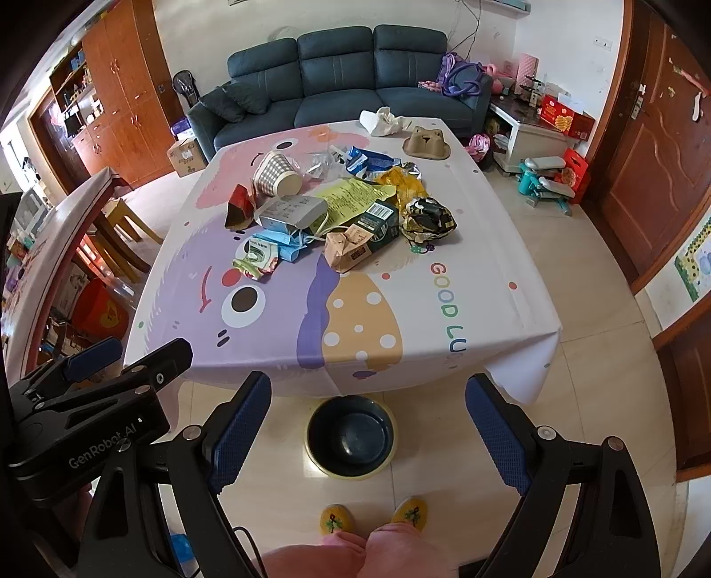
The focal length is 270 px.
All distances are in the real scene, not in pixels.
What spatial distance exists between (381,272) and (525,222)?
4.737 ft

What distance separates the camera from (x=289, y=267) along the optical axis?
0.376 meters

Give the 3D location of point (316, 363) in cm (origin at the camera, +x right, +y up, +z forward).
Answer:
(-5.9, -6.6, 30.8)

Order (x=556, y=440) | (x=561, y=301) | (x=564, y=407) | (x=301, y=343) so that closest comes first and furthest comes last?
1. (x=556, y=440)
2. (x=301, y=343)
3. (x=564, y=407)
4. (x=561, y=301)

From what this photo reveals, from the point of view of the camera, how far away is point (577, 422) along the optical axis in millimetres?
790

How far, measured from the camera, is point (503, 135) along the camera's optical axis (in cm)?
160.9

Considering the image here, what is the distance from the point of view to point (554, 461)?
0.210ft

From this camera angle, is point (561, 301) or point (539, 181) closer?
point (561, 301)

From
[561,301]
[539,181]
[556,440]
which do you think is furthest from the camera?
[539,181]

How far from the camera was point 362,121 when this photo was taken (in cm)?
58.3

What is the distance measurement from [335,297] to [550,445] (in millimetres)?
299

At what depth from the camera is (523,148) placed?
139.0cm

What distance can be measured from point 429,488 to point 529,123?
6.725 ft

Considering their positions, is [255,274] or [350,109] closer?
[255,274]

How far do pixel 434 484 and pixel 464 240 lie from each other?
78.6 centimetres

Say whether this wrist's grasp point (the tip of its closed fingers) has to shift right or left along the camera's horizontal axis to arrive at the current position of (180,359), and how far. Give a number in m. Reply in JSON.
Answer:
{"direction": "left", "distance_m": 0.110}

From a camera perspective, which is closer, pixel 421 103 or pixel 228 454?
pixel 228 454

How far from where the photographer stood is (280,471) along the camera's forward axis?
31.33 inches

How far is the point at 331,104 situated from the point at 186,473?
6.648ft

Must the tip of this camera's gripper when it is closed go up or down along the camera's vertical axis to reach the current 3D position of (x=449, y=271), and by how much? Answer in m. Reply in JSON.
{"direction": "up", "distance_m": 0.084}

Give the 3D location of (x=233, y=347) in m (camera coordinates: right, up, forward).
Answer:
(-0.171, -0.052, 0.317)

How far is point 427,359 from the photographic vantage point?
31.5 centimetres

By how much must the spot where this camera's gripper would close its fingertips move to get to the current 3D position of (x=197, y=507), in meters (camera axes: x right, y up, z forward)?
(-0.049, -0.020, -0.080)

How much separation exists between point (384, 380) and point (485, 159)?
182.4 cm

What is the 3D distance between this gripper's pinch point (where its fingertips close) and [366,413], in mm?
817

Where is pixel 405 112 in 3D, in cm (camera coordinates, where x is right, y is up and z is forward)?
(24.9, 126.8, 144.6)

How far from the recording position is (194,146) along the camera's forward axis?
1721mm
